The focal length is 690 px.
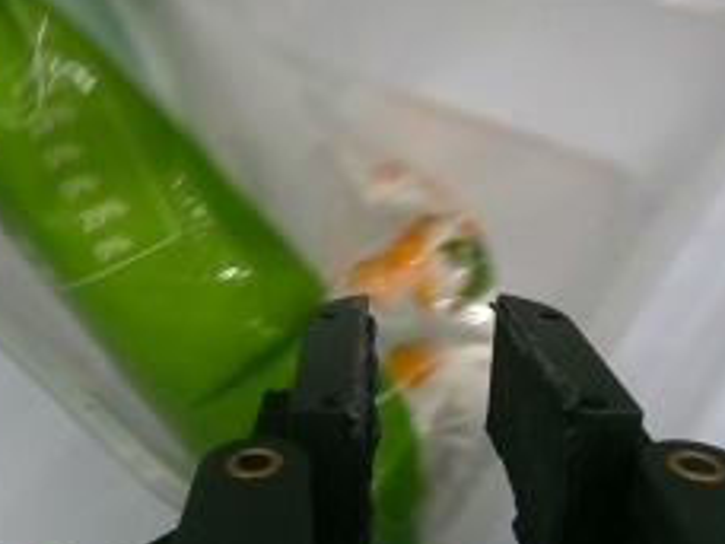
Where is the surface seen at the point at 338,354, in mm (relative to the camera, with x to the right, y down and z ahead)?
(-3, 10, 84)

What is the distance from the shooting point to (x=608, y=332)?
177 millimetres

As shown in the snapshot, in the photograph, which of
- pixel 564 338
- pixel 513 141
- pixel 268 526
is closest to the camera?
pixel 268 526

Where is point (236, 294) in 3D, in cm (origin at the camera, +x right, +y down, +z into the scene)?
(-1.7, 0.3, 9.4)

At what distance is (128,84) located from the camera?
0.368 ft

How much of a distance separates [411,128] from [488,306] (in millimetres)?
123

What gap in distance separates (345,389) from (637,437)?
0.106ft

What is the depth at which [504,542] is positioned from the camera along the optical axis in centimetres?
15.3

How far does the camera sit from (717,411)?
0.159 m

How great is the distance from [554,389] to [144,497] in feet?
0.448

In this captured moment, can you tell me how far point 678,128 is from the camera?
0.213 metres

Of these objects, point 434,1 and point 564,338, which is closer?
point 564,338

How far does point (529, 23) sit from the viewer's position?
0.259 metres

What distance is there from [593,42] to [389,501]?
205 millimetres

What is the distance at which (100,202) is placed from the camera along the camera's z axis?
0.111m

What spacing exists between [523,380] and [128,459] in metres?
0.129

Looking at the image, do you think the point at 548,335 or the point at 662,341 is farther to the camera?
the point at 662,341

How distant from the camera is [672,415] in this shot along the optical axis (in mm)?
161

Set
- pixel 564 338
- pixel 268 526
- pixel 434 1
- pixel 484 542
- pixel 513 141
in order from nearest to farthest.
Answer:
pixel 268 526, pixel 564 338, pixel 484 542, pixel 513 141, pixel 434 1

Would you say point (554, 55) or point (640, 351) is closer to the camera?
point (640, 351)

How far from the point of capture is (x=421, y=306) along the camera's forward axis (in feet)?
0.405

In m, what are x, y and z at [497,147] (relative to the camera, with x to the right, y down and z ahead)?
(0.044, -0.040, 0.224)
